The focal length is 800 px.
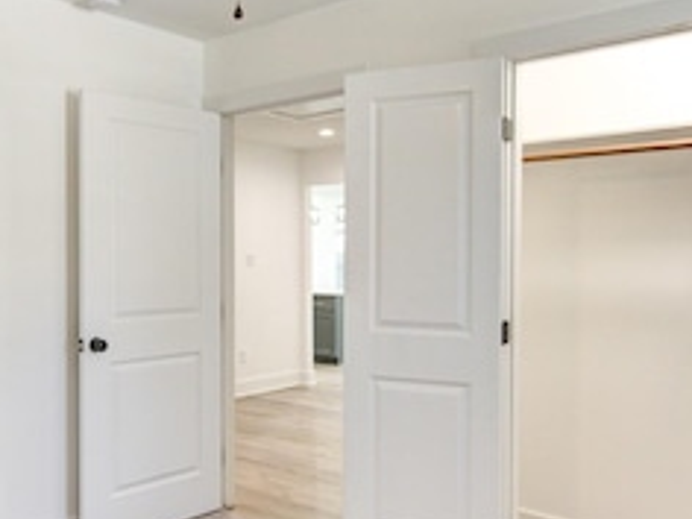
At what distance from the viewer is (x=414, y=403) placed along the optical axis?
314cm

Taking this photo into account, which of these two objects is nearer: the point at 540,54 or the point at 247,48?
the point at 540,54

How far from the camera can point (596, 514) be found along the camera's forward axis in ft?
11.6

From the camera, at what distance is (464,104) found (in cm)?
305

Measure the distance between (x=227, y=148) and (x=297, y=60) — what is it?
66 centimetres

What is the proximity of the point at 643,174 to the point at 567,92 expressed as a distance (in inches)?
18.4

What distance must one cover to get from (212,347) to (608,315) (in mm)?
1815

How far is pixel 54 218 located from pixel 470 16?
1912 mm

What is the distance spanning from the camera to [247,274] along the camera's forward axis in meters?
7.29

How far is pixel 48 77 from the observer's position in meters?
3.35

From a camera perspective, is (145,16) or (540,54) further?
(145,16)

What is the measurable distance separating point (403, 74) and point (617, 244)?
1158 mm

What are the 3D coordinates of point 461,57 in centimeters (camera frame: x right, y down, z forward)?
(42, -79, 319)

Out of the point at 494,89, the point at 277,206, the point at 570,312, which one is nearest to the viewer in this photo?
the point at 494,89

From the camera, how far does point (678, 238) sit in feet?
11.0

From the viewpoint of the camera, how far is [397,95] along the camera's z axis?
3.16 m

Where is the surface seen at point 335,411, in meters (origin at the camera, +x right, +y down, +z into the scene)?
(-0.12, 1.23, 6.50)

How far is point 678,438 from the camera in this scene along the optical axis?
3.36m

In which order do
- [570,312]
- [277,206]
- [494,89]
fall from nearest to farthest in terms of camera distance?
1. [494,89]
2. [570,312]
3. [277,206]

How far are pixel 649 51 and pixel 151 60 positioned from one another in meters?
2.20

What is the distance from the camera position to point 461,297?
3049mm

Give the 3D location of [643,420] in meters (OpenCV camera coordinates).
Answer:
(1.18, 0.66, 3.44)

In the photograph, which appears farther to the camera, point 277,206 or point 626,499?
point 277,206
